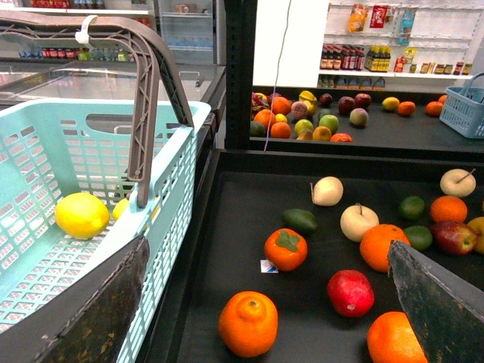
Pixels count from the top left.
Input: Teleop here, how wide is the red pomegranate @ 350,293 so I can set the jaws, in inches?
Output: 2.9
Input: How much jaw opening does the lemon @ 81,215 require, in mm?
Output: 73
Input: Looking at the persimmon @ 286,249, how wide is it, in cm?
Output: 8.4
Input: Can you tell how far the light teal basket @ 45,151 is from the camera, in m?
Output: 0.467
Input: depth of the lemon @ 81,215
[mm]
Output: 435
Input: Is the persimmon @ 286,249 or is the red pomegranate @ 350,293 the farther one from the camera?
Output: persimmon
